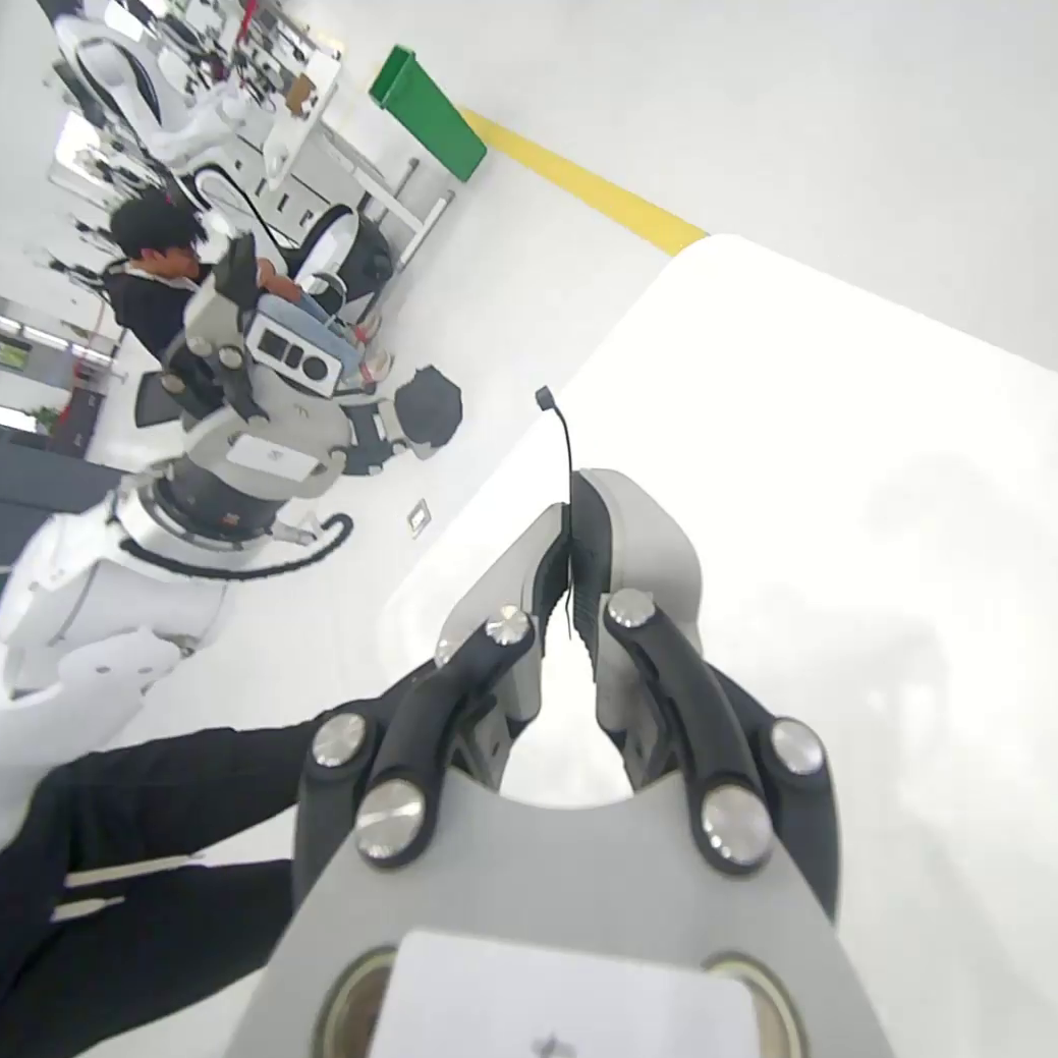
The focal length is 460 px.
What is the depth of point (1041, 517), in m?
0.241
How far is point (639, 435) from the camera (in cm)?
41.2
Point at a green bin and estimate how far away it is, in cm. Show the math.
Location: (429, 127)
Edge pixels: (411, 134), (446, 96)
Size in pixels = √((446 − 411)² + (134 − 96)²) = 52 px
Physical size ≈ 22.0 cm
Depth = focal length × physical size / size in pixels = 460 × 22.0 / 52 = 194.6 cm
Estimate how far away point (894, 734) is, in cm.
25.3
